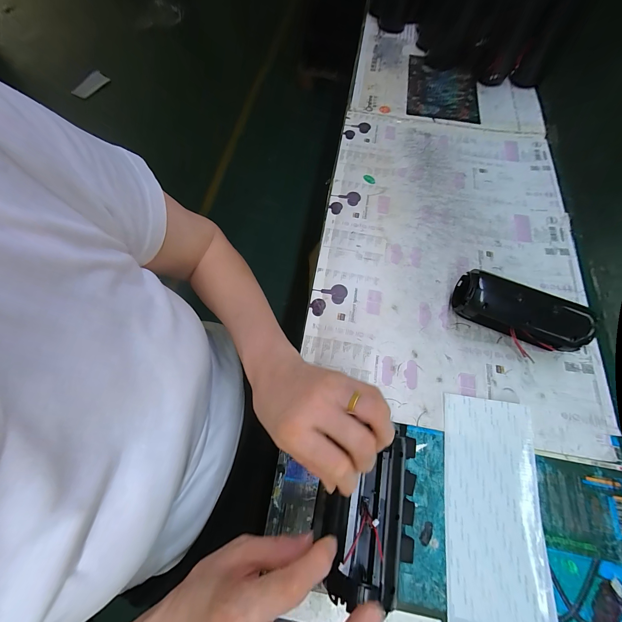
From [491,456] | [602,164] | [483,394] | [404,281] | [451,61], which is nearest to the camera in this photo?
[491,456]

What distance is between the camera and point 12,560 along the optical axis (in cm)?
15.2

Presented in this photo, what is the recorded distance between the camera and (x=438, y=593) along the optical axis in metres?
0.270

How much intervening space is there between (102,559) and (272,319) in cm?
23.3

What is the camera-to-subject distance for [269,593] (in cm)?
18.2

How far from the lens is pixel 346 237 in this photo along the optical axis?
42.8cm

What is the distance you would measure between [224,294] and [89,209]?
154mm

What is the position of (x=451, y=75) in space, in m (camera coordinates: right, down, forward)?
(0.307, -0.516, 0.606)

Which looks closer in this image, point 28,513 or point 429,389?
point 28,513

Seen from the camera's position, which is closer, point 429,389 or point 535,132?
point 429,389

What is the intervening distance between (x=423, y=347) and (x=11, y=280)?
38.3cm

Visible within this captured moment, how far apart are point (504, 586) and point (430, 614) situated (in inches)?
3.11

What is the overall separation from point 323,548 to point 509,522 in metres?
0.219

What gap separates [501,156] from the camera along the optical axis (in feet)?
1.675

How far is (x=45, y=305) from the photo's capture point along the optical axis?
0.164 metres

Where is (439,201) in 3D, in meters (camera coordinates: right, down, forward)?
(0.215, -0.183, 0.462)

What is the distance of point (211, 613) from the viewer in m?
0.183

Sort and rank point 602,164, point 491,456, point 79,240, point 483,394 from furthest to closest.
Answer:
1. point 602,164
2. point 483,394
3. point 491,456
4. point 79,240

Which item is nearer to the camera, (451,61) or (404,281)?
(404,281)

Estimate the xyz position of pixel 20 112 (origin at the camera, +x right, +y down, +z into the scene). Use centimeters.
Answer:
(-17.2, -11.7, 16.4)

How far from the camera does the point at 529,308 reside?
0.322 m

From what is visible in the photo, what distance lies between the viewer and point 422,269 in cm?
40.9

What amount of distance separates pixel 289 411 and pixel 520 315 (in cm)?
29.4
